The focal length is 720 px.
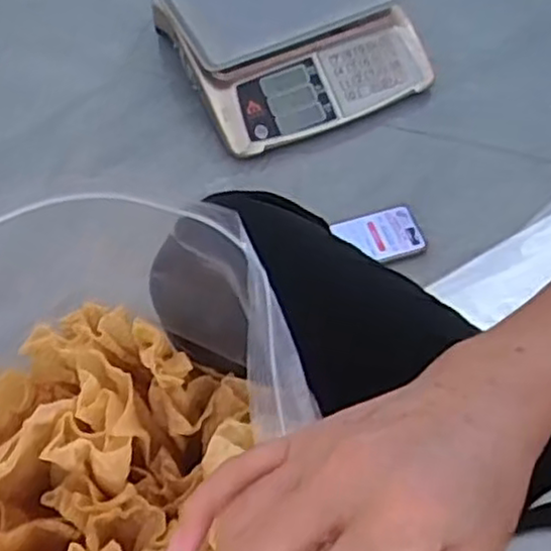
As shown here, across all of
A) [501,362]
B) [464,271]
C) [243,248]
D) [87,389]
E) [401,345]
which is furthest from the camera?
[464,271]

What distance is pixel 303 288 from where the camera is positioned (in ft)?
1.47

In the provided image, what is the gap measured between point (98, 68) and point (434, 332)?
847mm

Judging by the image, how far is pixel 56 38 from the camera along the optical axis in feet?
3.67

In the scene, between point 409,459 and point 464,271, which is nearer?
point 409,459

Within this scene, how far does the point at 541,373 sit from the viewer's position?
30.1 cm

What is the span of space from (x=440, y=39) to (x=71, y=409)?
0.90 m

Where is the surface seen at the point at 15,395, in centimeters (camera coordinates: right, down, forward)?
(-17.2, 7.9, 47.0)

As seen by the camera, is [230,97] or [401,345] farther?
[230,97]

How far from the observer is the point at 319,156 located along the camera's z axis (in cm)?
100.4

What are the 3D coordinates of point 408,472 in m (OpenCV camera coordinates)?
(0.043, 0.065, 0.245)

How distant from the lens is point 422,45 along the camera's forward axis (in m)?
1.07

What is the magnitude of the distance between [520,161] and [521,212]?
0.09 metres

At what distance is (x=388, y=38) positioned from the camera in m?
1.04

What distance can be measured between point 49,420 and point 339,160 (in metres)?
0.67

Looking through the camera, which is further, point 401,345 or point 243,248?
point 401,345

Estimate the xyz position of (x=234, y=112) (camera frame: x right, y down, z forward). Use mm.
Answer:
(-57, -226, 982)

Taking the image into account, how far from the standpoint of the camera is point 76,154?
104.2 centimetres

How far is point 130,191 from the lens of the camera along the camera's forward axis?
100.7 centimetres

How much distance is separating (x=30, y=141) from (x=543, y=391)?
937 mm

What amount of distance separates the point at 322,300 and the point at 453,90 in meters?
0.72

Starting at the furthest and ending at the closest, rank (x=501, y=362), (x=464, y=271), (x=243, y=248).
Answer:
(x=464, y=271), (x=243, y=248), (x=501, y=362)

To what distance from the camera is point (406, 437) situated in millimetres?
257
